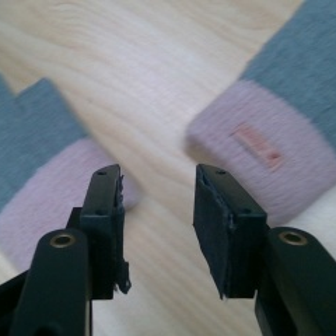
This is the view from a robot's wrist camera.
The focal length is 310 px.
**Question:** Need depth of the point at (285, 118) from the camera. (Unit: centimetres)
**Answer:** ~19 centimetres

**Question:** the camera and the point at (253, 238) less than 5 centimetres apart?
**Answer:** no

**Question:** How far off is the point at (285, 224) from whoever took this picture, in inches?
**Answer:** ~7 inches

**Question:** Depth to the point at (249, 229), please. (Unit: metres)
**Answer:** ~0.07 metres

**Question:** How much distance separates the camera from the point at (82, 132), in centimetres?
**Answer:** ~19 centimetres

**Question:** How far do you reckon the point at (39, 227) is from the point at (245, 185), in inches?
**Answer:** ~5 inches

